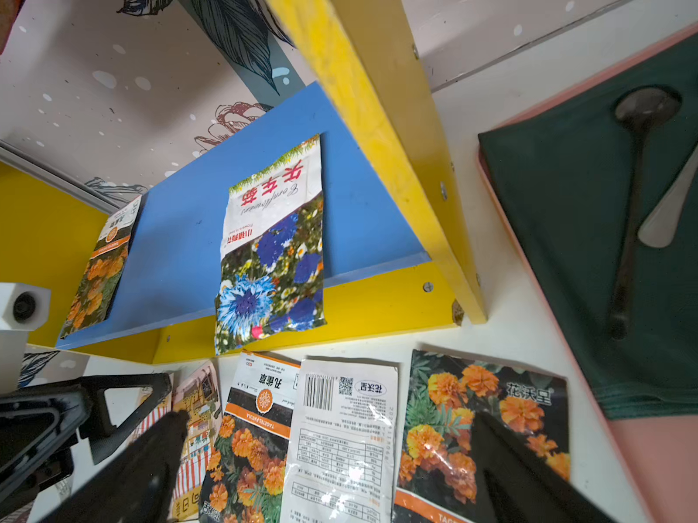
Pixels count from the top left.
<question>I want to know how far the spot at <402, 392> is from the camera. Round it.</question>
<answer>About 28 cm.</answer>
<question>Tell me how far into the scene the green cloth at <584, 262> sits, measured from the camera. Round it.</question>
<answer>About 25 cm.</answer>
<question>What is the Euclidean distance between the green cloth at <584, 262> and the spot at <412, 163>? Round it.</question>
<answer>About 21 cm.</answer>
<question>From the camera, how far is the spot at <665, 275>? Round it.</question>
<answer>About 22 cm.</answer>
<question>For this image, is the spot at <412, 163> less than 30 cm away from the camera? Yes or no?</question>
<answer>Yes.</answer>
<question>Quick one: depth of the spot at <499, 45>? Round it.</question>
<answer>About 40 cm.</answer>
<question>The spot at <379, 269> — depth? Round it.</question>
<answer>About 17 cm.</answer>
